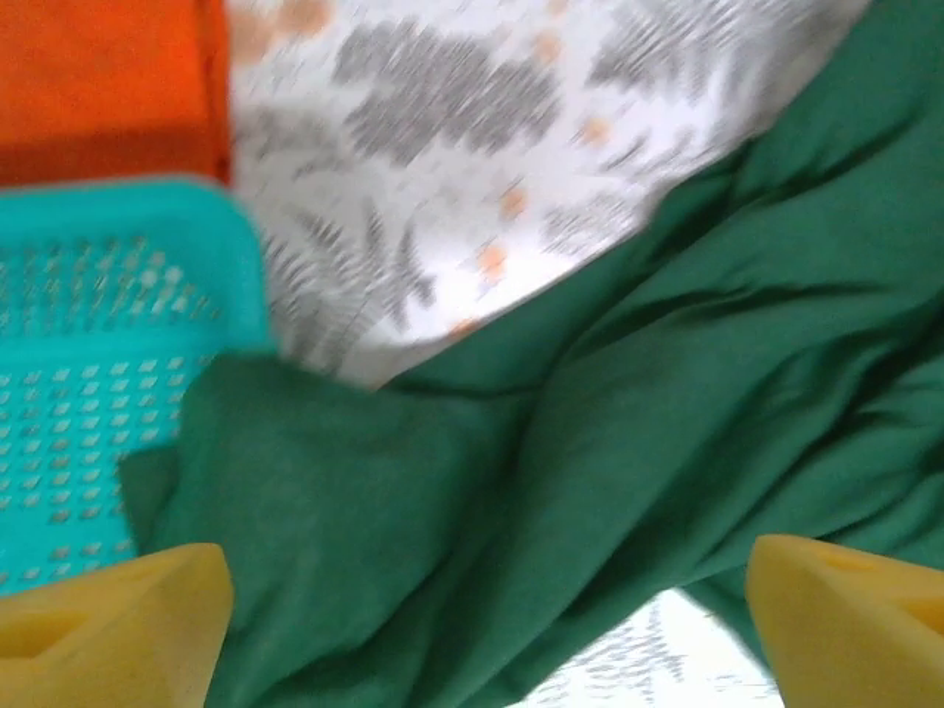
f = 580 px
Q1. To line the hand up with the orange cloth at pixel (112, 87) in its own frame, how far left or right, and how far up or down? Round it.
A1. Left: 8 inches and up: 3 inches

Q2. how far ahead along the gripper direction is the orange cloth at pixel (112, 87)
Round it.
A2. Approximately 10 inches

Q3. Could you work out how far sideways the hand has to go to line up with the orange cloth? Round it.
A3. Left: 8 inches

